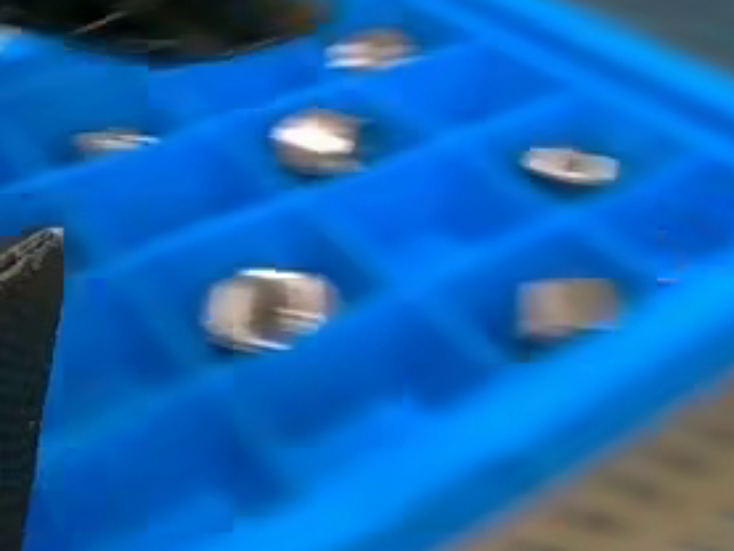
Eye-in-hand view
what depth is the spot at pixel (168, 364) at
(Unit: m)
0.256 m
Estimate depth: the spot at pixel (202, 3). (Unit: m)
0.160 m
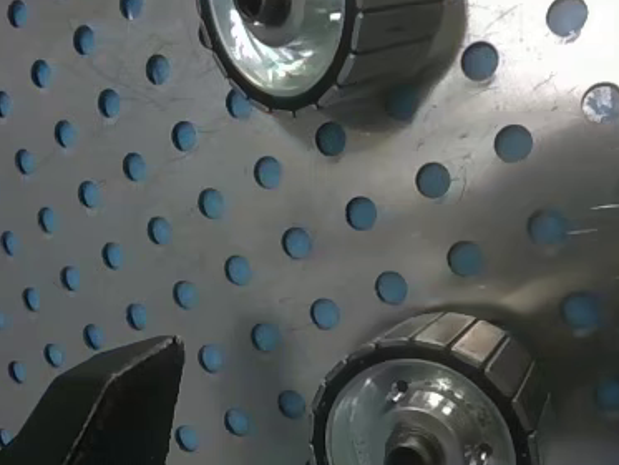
what depth is the spot at pixel (97, 304) at
(Unit: m)
0.159 m
Estimate depth: the spot at pixel (316, 45). (Unit: m)
0.102 m
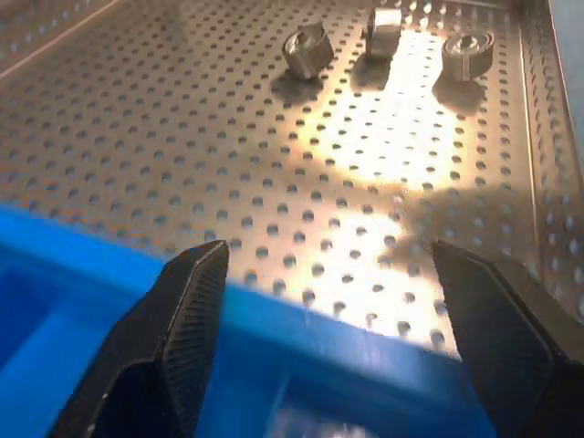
what depth is the spot at pixel (245, 41) at
(Unit: m)
0.315 m
Estimate depth: the spot at pixel (463, 303). (Unit: m)
0.086 m
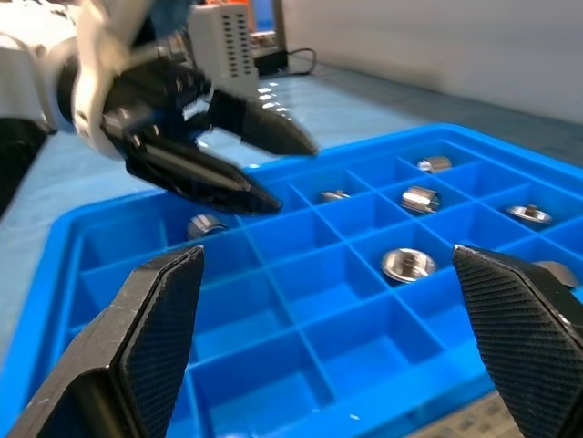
what depth is the spot at pixel (271, 201) at
(Unit: m)
0.181 m
Estimate depth: the spot at pixel (577, 331). (Unit: m)
0.061 m
